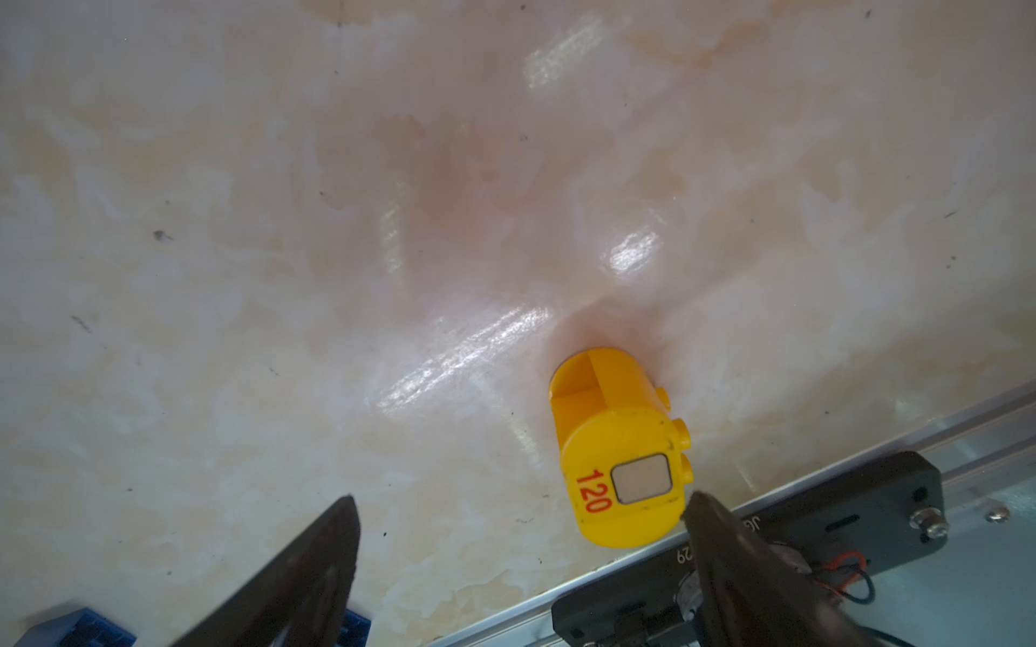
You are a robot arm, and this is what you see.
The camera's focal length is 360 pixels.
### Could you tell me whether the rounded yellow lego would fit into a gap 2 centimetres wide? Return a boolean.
false

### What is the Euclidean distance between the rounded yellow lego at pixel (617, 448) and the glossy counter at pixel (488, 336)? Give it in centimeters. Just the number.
5.5

